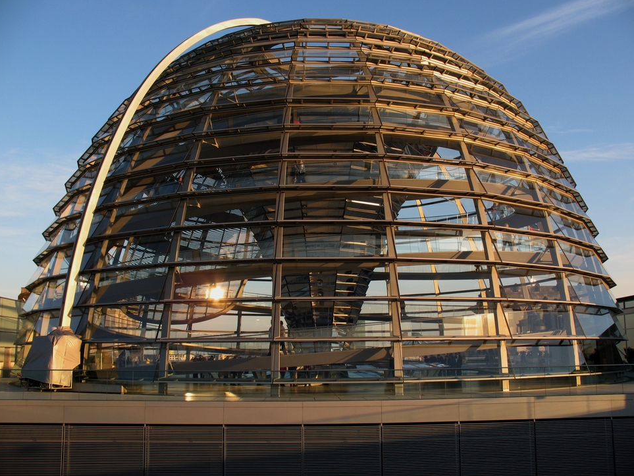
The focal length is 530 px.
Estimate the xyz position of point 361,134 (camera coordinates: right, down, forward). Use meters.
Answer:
(1.93, -4.45, 22.57)

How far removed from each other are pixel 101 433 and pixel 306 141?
13907 mm

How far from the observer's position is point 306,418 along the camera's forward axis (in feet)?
49.8

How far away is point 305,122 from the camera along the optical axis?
2285 centimetres

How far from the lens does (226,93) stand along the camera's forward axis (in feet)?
80.0

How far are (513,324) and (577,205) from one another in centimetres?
1005

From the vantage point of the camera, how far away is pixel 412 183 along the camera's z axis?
21.2 meters

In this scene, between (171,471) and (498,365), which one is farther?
(498,365)

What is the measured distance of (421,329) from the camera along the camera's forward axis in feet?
60.2

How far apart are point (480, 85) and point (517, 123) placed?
341cm

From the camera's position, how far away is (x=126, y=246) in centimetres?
2165

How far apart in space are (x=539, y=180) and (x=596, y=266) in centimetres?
460

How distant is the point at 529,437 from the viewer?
15577mm

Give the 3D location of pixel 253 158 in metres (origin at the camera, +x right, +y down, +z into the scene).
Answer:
(-2.55, -3.18, 21.17)

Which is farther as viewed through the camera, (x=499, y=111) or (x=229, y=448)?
(x=499, y=111)

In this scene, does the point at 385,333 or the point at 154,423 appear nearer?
the point at 154,423

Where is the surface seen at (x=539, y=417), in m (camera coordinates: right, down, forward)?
(6.64, 5.34, 15.66)

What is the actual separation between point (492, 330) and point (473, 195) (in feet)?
18.2

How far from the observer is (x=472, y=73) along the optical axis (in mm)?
29109

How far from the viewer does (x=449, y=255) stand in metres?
20.0

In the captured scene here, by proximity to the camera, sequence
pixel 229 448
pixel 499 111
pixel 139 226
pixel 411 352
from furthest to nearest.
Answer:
pixel 499 111 > pixel 139 226 > pixel 411 352 > pixel 229 448

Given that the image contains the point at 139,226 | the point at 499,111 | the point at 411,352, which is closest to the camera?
the point at 411,352

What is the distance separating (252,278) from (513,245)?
10.4 meters
